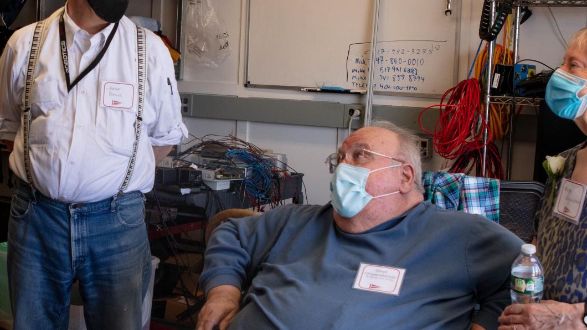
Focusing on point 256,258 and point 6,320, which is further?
point 6,320

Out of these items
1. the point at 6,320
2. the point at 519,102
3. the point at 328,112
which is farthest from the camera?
the point at 328,112

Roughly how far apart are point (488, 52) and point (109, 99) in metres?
2.36

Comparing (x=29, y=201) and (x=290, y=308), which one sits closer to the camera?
(x=290, y=308)

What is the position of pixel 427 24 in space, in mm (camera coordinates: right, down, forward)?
(719, -761, 4695)

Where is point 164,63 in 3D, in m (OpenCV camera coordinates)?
(-0.40, -0.31, 2.62)

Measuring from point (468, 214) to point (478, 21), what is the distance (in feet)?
8.54

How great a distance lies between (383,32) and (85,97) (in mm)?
2681

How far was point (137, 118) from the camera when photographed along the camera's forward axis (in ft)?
8.27

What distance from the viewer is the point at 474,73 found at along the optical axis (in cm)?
454

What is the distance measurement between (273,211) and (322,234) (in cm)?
17

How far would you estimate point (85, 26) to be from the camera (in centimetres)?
251

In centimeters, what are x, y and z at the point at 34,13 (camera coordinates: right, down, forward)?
(-181, -106, 592)

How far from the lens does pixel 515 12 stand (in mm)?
4410

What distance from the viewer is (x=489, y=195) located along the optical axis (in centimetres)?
274

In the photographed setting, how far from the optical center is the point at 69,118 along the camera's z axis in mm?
2410

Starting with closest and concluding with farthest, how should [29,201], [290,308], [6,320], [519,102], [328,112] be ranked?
[290,308], [29,201], [6,320], [519,102], [328,112]

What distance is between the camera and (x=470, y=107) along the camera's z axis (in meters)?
4.43

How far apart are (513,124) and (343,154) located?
2437mm

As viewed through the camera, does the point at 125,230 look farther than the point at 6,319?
No

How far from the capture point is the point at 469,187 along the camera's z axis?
107 inches

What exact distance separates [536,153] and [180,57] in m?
2.32

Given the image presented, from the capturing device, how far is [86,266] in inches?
97.4
